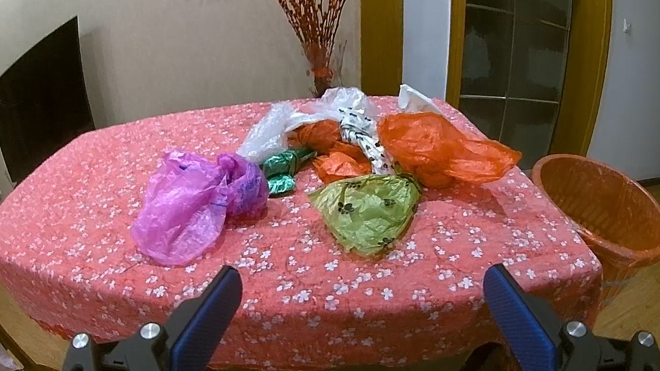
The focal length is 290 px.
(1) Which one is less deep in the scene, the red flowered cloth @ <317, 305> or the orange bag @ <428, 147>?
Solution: red flowered cloth
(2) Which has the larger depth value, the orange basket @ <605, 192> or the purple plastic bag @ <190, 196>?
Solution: orange basket
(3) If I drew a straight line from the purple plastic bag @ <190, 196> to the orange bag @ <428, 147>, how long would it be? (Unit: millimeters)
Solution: 258
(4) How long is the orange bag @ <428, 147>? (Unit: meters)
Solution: 0.141
